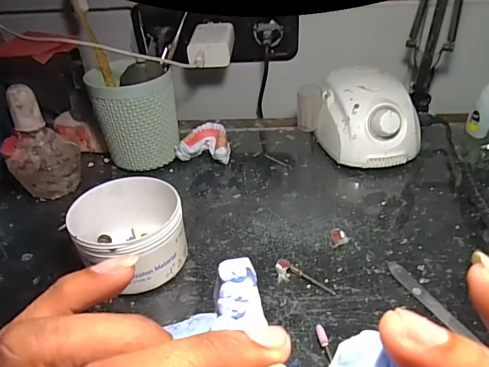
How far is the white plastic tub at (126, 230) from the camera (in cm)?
36.1
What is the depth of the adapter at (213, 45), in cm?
52.0
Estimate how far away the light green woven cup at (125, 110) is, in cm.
48.8
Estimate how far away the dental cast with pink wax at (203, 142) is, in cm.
50.9
